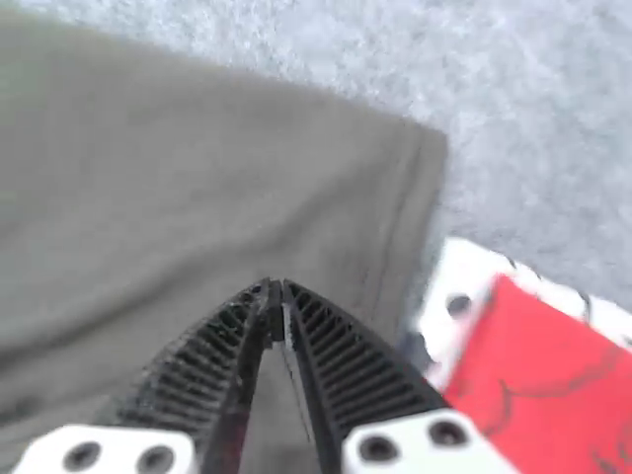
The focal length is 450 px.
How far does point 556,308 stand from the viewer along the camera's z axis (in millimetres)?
161

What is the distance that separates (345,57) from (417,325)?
104 mm

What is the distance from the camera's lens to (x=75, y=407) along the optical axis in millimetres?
172

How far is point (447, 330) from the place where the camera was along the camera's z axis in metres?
0.168

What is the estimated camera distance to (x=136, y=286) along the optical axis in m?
0.169

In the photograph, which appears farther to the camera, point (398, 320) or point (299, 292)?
point (398, 320)

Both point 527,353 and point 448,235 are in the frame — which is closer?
point 527,353

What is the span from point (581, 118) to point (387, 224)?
0.296 ft

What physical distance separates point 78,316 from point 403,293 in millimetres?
125

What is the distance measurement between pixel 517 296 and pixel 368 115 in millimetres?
86

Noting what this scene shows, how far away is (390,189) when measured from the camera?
0.579ft

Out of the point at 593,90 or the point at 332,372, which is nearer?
the point at 332,372

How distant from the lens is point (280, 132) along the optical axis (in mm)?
169

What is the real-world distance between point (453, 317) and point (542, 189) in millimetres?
66

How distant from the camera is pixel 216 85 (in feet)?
0.540

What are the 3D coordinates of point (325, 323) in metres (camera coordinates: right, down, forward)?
(0.004, 0.023, 0.113)

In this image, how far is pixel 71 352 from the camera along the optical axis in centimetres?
16.9

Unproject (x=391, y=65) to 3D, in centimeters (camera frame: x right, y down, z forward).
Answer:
(3.1, -6.3, 17.2)

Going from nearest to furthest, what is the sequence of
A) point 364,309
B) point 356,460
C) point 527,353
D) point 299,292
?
point 356,460, point 299,292, point 527,353, point 364,309

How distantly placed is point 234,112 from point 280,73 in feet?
0.073

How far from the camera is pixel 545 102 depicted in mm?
180

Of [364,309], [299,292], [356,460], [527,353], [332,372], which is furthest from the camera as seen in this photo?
[364,309]

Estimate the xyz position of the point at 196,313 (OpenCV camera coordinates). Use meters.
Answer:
(-0.044, 0.031, 0.173)
